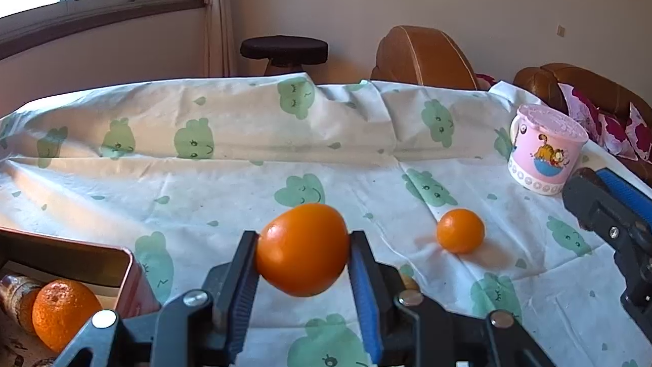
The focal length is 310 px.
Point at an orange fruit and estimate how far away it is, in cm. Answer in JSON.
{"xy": [301, 249], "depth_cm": 10.1}
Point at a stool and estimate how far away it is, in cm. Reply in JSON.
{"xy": [284, 51], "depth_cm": 186.6}
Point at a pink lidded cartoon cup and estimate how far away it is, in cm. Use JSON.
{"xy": [545, 150], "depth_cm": 26.8}
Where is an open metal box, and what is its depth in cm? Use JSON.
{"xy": [53, 253], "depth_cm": 14.5}
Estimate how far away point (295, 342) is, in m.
0.151
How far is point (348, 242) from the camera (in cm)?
11.2
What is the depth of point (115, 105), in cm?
31.0
